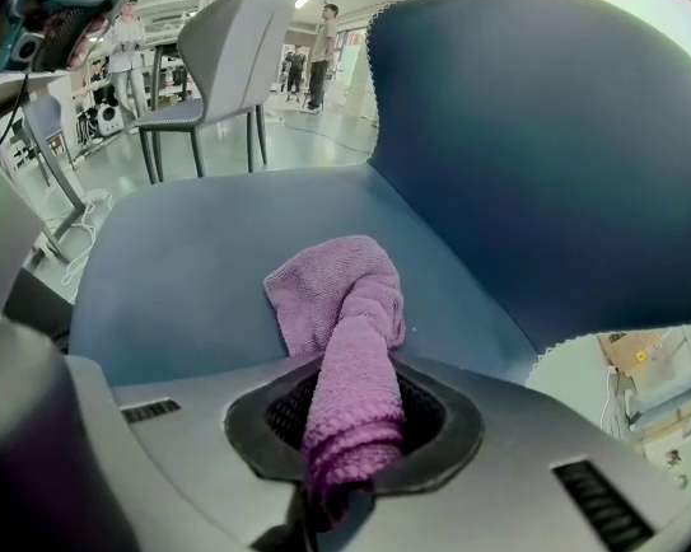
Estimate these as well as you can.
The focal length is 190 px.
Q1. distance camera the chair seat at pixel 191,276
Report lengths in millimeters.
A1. 134

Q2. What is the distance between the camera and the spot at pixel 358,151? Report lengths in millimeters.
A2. 1533

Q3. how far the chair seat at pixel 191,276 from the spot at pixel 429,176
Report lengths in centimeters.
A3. 25.3

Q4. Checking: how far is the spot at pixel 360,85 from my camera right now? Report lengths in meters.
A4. 2.589

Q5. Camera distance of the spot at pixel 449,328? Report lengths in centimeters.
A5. 14.2

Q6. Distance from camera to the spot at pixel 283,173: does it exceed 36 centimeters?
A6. no

